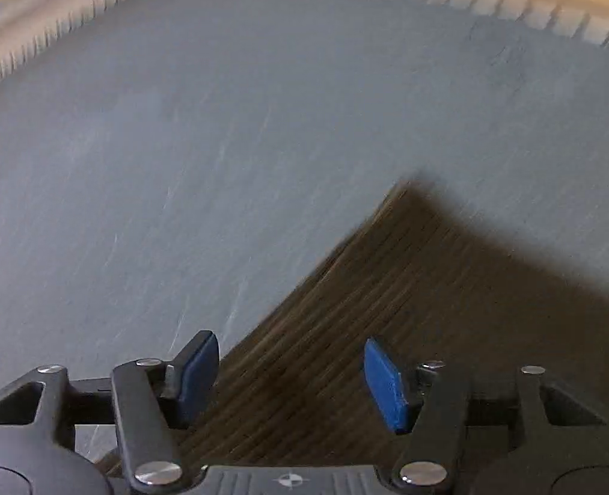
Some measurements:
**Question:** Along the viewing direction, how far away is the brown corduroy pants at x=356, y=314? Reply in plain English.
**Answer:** Estimated at 17.3 centimetres.

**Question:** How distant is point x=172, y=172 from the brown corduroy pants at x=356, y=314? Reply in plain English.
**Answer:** Around 20.5 centimetres.

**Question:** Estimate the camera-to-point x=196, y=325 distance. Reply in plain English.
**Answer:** Point x=196, y=325 sits about 22.4 centimetres away.

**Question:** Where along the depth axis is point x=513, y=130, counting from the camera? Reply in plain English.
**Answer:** The camera is 25.7 centimetres from point x=513, y=130.

